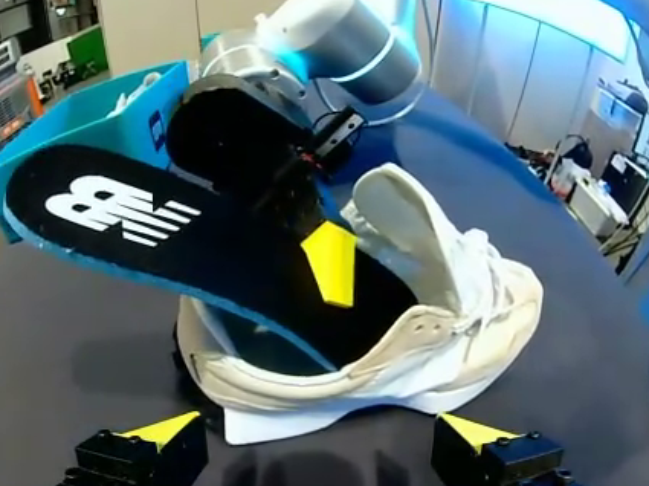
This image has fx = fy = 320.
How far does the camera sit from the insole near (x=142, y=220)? 10.2 centimetres
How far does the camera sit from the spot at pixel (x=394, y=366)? 15.6 centimetres
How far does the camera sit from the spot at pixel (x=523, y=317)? 20.7 centimetres
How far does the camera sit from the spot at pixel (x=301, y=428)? 18.9 centimetres
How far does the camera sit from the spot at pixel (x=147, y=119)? 38.0 centimetres
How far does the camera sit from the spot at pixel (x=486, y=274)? 19.6 centimetres
